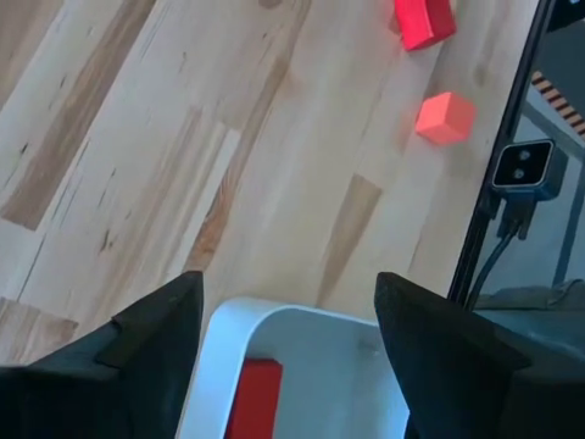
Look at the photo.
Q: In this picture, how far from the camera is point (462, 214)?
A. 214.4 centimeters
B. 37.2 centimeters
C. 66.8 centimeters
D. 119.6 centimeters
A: B
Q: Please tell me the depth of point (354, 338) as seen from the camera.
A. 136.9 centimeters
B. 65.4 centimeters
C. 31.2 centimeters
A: C
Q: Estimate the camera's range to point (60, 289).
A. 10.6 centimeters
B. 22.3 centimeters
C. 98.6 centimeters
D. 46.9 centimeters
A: B
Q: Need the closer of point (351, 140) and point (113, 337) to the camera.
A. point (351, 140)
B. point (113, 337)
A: B
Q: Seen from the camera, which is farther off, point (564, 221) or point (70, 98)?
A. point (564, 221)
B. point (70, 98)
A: A
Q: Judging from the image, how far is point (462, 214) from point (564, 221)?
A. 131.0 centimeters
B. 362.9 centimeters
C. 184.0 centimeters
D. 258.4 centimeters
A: C
